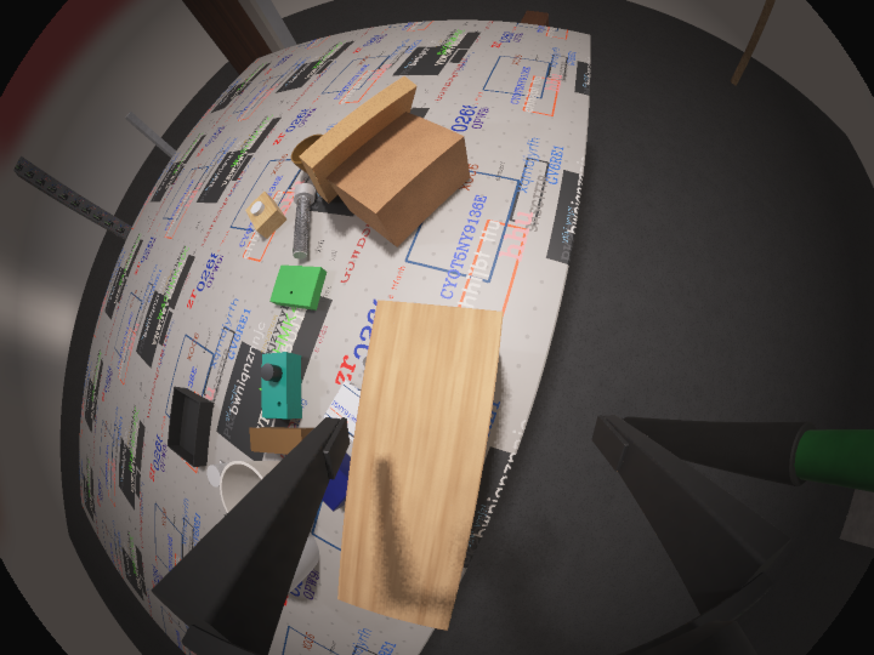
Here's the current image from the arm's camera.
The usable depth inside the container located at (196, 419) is 24 mm.
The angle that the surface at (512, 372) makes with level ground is 0°.
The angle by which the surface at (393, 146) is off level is 0°.
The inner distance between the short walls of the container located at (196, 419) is 94 mm.
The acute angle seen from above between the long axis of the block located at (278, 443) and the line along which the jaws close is 7°.
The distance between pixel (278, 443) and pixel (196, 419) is 203 mm.
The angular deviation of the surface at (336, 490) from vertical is 90°.
